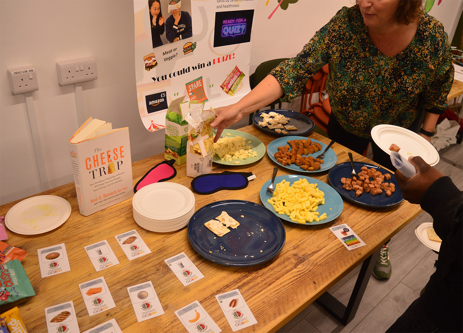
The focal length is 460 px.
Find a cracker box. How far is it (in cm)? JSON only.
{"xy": [199, 138], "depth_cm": 132.5}
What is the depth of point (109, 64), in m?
1.608
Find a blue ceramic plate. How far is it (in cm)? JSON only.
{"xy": [240, 239], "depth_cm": 118.4}
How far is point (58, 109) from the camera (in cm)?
154.8
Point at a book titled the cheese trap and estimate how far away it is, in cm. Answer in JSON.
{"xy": [100, 166], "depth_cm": 119.1}
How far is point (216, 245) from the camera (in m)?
1.159
